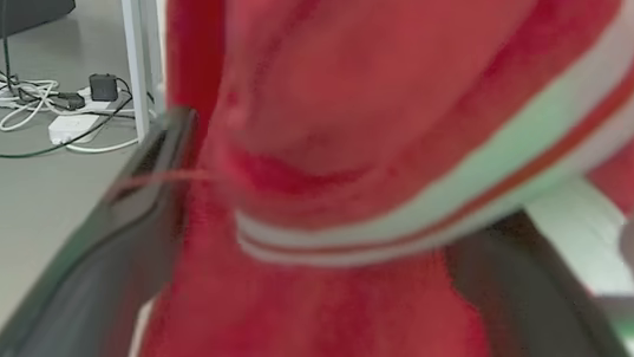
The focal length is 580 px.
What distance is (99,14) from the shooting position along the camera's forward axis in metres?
2.139

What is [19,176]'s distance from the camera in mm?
1136

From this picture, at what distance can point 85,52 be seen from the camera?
181.0 centimetres

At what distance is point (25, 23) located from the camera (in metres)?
1.960

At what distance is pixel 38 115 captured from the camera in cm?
136.2
